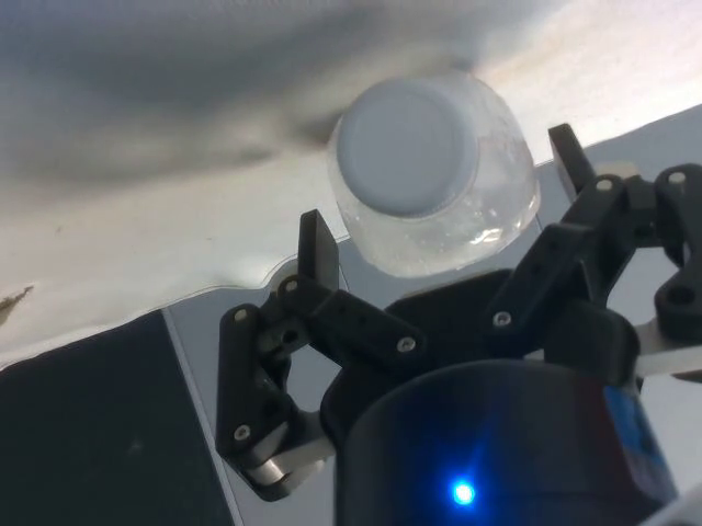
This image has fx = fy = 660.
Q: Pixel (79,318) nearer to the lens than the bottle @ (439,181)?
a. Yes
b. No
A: b. No
